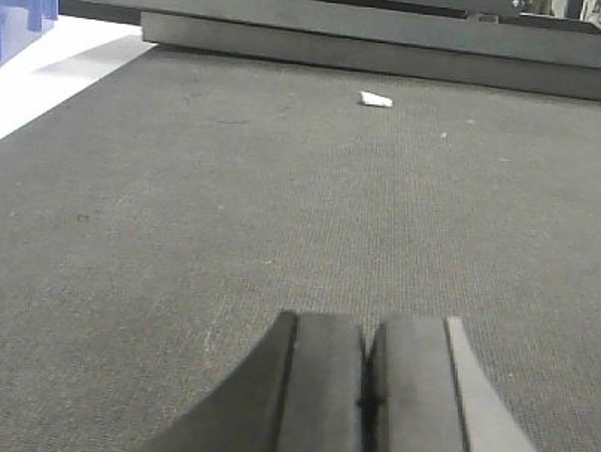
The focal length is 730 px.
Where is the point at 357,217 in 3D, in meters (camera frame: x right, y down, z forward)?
(0.041, -0.007, 0.516)

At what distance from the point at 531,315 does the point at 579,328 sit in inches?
1.05

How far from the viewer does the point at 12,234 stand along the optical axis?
45.5 cm

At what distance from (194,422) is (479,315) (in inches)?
13.24

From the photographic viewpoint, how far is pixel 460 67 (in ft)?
2.957

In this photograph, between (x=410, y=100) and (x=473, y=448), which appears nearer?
(x=473, y=448)

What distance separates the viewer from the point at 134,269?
425 millimetres

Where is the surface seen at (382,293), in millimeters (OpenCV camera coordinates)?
(48, 38, 420)

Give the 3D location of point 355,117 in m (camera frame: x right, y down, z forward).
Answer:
(0.057, -0.112, 0.742)

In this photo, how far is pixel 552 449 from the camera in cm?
30.9

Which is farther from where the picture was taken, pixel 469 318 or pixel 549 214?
pixel 549 214

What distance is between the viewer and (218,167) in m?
0.585

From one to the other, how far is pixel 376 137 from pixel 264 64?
0.281 meters

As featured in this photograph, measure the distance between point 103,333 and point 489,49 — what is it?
67.4cm

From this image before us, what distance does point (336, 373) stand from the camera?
9.7 centimetres

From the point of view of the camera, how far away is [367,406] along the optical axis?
9.1cm

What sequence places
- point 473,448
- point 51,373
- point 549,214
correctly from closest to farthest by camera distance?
point 473,448
point 51,373
point 549,214

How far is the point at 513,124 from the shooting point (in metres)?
0.769

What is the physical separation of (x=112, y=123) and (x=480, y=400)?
619mm

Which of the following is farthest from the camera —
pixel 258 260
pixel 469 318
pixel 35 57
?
pixel 35 57

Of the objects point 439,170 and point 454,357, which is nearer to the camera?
point 454,357

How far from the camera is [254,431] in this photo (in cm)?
8.4

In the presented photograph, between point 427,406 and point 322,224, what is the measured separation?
0.412 meters
